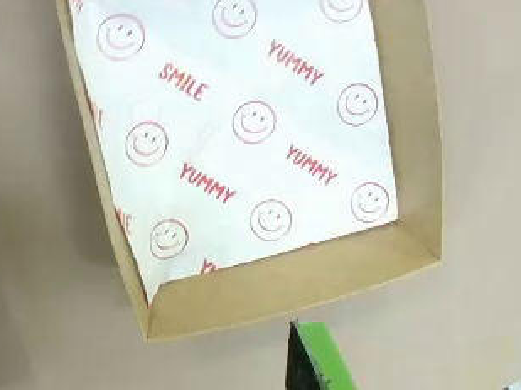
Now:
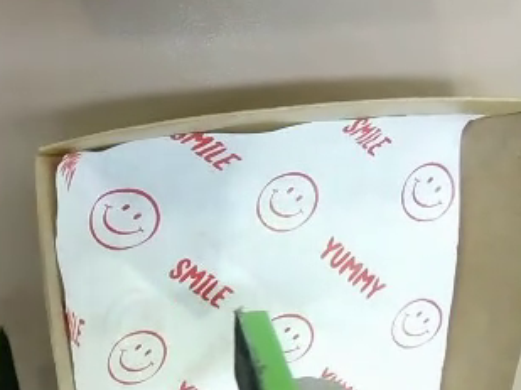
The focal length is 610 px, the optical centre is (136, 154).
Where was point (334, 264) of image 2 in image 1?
[279, 59]
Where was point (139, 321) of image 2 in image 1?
[143, 113]
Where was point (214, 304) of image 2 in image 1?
[196, 98]
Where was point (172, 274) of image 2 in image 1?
[161, 75]
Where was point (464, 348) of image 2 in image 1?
[400, 119]
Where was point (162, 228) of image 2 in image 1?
[148, 42]
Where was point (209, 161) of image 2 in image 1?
out of view
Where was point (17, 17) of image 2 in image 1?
out of view
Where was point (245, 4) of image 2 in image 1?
out of view
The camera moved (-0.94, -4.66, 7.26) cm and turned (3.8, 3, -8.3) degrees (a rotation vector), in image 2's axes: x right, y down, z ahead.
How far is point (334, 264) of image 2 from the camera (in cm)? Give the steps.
Same point in image 1: (279, 59)
Lens distortion: too large to triangulate
Depth by eye ≈ 17.2 cm
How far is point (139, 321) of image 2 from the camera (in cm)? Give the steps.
Same point in image 1: (143, 113)
Lens distortion: small
With the camera's turn undone = (143, 113) rotated by (-3.8, -3, 8.3) degrees = (114, 153)
Shift in y = 153 - 321 = -168 px
Pixels from centre = 153 - 154 = -1 px
Depth = (focal length · move down - pixels from centre · move ahead) / shift = (610 · (-4.66) - (-1) · 7.26) / (-168) = (-2842.6 - (-7.26)) / (-168) = -2835.34 / (-168) = 16.9 cm
